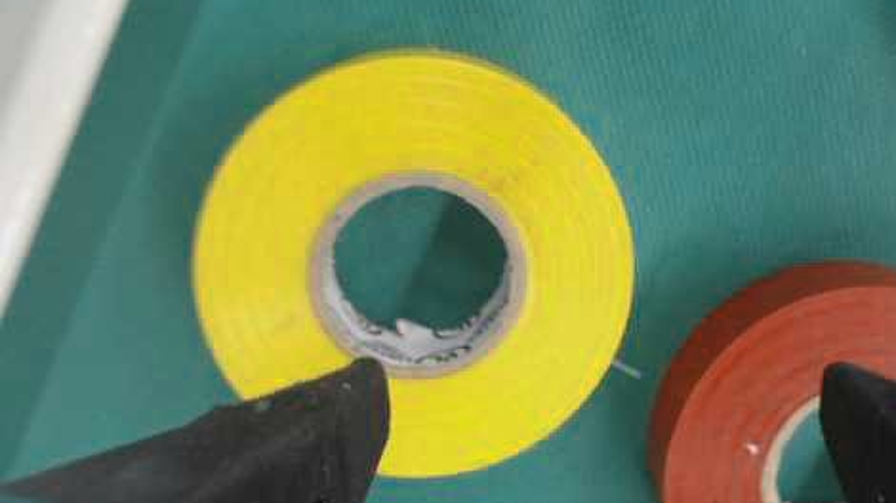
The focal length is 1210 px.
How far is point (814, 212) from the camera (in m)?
0.24
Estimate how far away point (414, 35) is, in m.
0.22
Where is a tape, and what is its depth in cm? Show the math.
Pixel: (378, 124)
Edge pixels: (229, 152), (608, 364)
Span in pixels = sqrt((608 - 229)^2 + (364 - 152)^2) = 434 px
True span ≈ 7.5 cm
Depth = focal length * true span / span in pixels = 1210 * 7.5 / 434 = 20.9 cm
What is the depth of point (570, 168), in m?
0.21
